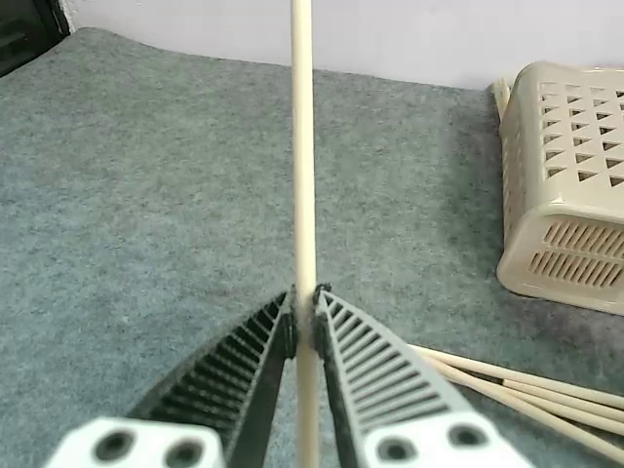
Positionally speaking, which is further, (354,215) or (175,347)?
(354,215)

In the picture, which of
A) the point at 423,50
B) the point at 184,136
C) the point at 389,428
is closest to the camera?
the point at 389,428

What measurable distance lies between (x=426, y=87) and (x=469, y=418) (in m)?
0.419

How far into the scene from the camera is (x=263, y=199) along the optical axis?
333mm

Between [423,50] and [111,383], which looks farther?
[423,50]

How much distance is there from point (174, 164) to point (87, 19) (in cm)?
31.1

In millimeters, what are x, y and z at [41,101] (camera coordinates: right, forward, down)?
(-268, 438, -131)

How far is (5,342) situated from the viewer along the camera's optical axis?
0.253 m

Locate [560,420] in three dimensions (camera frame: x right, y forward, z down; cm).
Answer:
(12.2, 21.6, 9.1)

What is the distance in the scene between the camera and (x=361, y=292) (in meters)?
0.271

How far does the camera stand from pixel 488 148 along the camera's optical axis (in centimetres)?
37.2

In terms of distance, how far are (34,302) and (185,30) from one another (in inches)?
14.16

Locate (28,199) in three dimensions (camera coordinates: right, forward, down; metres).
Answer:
(-0.217, 0.339, -0.027)

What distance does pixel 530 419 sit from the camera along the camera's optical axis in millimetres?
218

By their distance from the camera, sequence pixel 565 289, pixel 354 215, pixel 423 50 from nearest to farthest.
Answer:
1. pixel 565 289
2. pixel 354 215
3. pixel 423 50

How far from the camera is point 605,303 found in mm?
255

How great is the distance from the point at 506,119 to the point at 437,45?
12.9 centimetres

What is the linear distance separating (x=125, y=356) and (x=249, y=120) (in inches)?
9.55

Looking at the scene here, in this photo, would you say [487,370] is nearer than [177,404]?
No

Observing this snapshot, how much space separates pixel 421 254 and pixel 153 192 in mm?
207

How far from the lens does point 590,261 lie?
238mm

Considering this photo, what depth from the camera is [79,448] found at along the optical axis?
71mm

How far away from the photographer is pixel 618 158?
245mm
